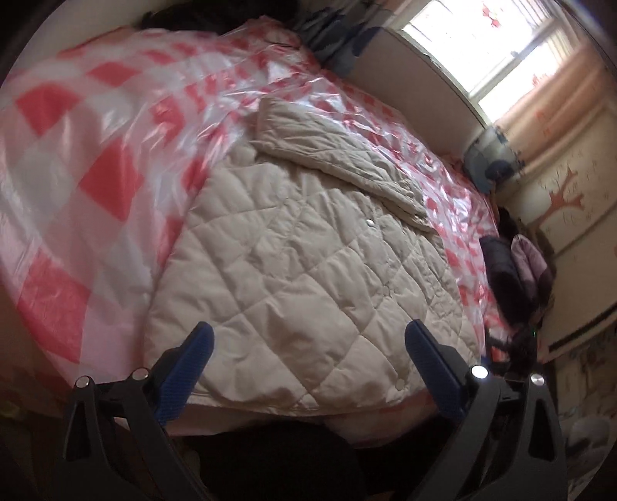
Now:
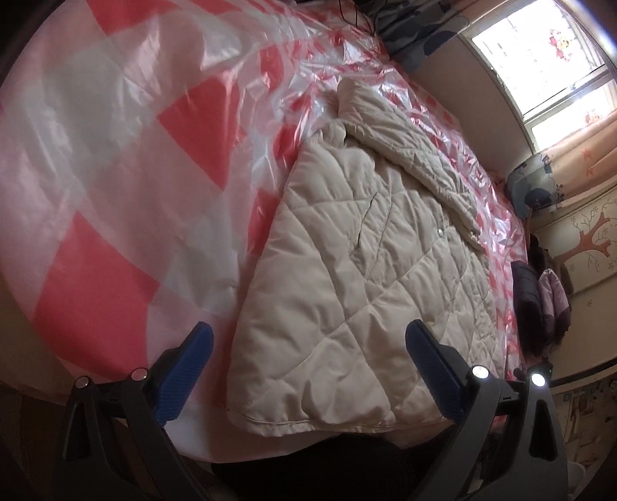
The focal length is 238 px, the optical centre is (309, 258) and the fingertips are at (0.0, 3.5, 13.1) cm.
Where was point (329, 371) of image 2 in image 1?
[225, 354]
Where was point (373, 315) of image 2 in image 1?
[269, 305]
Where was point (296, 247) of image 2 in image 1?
[187, 256]
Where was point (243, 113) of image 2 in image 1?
[142, 163]
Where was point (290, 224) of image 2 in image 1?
[186, 239]
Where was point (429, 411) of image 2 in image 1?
[360, 395]
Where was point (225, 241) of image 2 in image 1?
[132, 258]
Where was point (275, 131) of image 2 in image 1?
[185, 166]
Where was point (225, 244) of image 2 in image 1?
[132, 260]
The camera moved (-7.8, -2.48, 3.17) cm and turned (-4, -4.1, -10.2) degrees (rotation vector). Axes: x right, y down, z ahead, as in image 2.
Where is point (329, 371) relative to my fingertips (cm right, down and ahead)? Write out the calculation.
Same point in image 1: (225, 354)
Lens distortion: too large to triangulate
Depth ≈ 14.3 cm
Right of the camera ≈ 1.3 cm
Down from the camera ≈ 7.4 cm
From the fingertips = (right, down, depth) − fingertips = (1.3, 7.4, 14.3) − (0.0, 3.5, 13.1) = (1.3, 3.9, 1.2) cm
Is that point where the fingertips would close? no
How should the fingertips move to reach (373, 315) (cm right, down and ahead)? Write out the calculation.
Same point in image 1: (269, 305)
Lens distortion: small
Without the rotation = (269, 305) rotated by (4, 4.1, 10.2) degrees = (281, 281)
Shift in x = 281 − 373 = -92 px
Pixels from centre = 281 − 309 = -28 px
Depth = (focal length × move right − pixels from centre × move ahead) ÷ shift = (238 × (-7.8) − (-28) × 3.17) ÷ (-92) = (-1856.4 − (-88.76)) ÷ (-92) = -1767.64 ÷ (-92) = 19.2 cm
Right of the camera ≈ 5.3 cm
Down from the camera ≈ 4.8 cm
From the fingertips = (right, down, depth) − fingertips = (5.3, 4.8, 19.2) − (0.0, 3.5, 13.1) = (5.3, 1.3, 6.1) cm
Is that point where the fingertips would close? no
